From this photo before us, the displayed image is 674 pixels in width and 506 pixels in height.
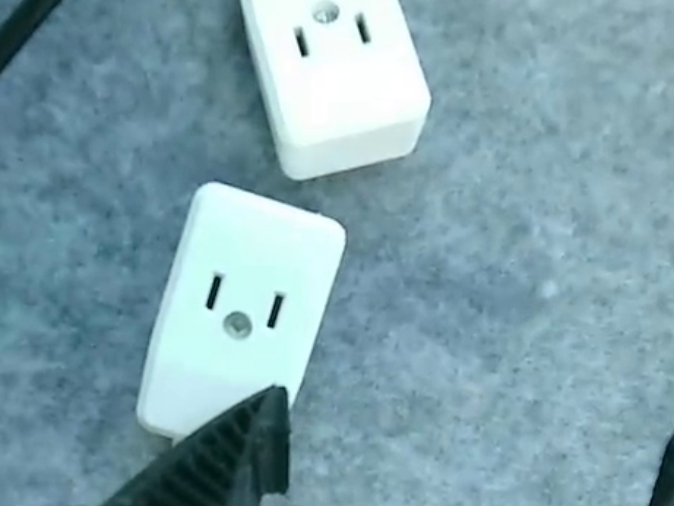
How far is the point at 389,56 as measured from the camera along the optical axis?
13.4 cm

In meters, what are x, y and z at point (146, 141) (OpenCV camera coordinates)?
(-0.043, -0.025, 0.153)

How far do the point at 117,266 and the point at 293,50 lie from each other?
61mm

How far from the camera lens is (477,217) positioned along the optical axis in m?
0.157

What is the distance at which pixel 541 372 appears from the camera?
0.154 meters

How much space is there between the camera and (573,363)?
0.155 metres

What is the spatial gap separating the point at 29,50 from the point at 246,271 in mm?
76

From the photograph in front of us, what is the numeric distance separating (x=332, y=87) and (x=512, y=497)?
0.100 meters

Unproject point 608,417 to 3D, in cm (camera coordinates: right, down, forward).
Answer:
(6.4, 3.9, 15.4)

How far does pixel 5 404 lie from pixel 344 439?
74 mm

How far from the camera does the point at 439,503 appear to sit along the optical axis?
148 millimetres

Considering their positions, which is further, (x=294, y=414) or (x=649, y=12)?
(x=649, y=12)

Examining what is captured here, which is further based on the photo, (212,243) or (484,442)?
(484,442)

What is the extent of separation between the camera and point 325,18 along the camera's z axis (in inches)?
5.41

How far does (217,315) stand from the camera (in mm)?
128

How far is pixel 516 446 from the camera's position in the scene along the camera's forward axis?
0.496 ft

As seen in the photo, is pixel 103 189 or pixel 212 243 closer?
pixel 212 243

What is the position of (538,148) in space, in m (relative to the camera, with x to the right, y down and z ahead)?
(0.049, -0.025, 0.161)

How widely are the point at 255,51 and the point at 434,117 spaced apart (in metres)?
0.047

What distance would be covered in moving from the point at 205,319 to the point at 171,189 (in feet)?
0.126

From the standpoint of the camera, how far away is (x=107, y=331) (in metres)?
0.147
